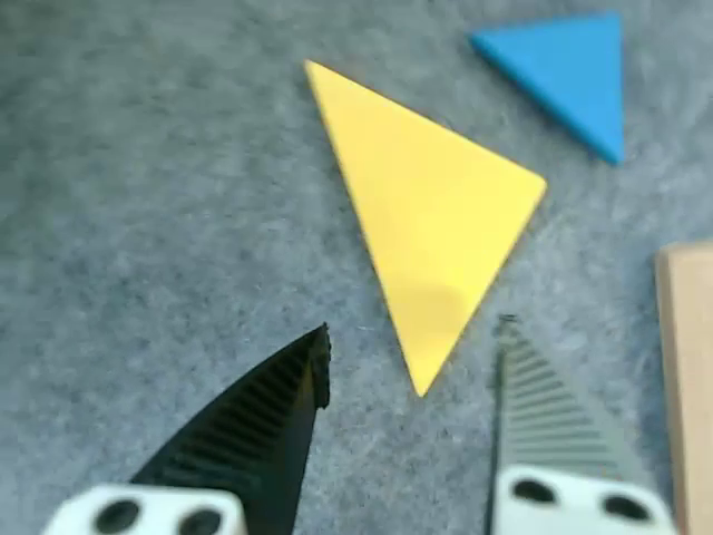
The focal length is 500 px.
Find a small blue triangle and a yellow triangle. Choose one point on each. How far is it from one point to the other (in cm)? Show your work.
Small blue triangle: at (563, 74), depth ≈ 12.0 cm
Yellow triangle: at (430, 212), depth ≈ 13.6 cm
Offset across the image ≈ 4.2 cm
Depth offset = 13.6 - 12.0 = 1.6 cm
Straight-line distance = √(offset across the image² + depth offset²) = √(4.2² + 1.6²) = 4.5 cm
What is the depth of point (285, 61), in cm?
13.8
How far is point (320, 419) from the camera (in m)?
0.160
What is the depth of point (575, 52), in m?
0.119
